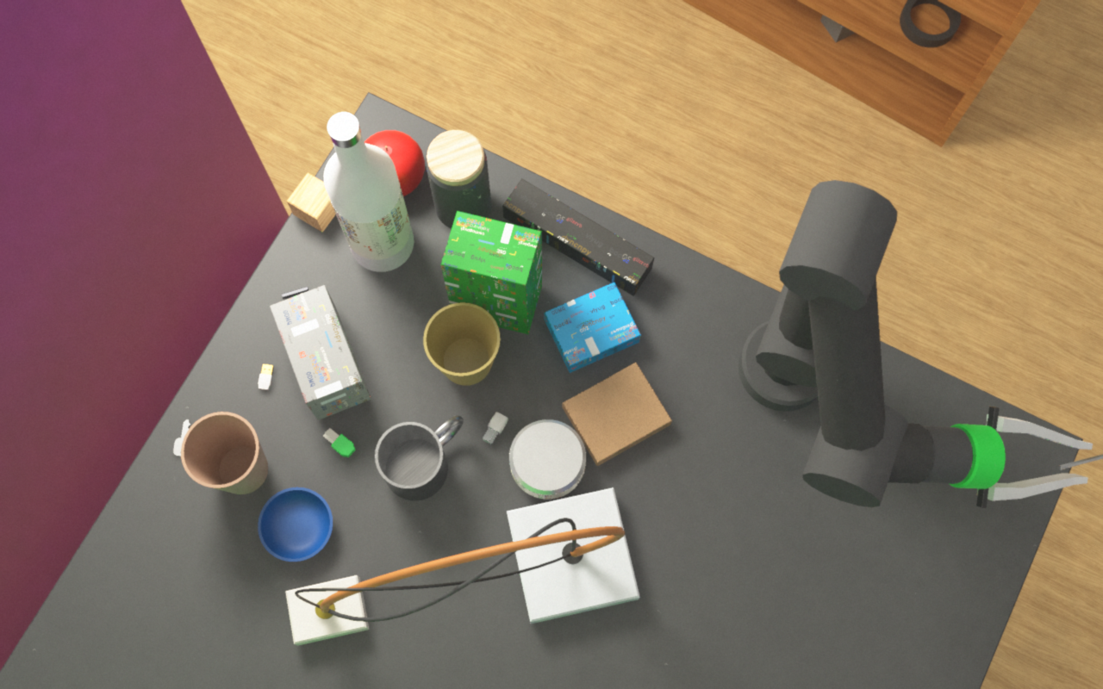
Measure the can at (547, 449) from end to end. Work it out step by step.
Actual size ≈ 8.8 cm
Edge pixels: (547, 419), (547, 499)
Size in the image = 499 − 419 = 80 px
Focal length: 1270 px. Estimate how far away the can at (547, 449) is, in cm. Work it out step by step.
Distance = focal length × actual size / size in the image = 1270 × 8.8 / 80 = 139.7 cm
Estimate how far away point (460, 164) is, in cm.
138.1
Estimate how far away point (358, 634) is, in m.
1.374
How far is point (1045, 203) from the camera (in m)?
2.368
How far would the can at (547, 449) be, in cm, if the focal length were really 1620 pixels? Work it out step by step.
Distance = focal length × actual size / size in the image = 1620 × 8.8 / 80 = 178.2 cm
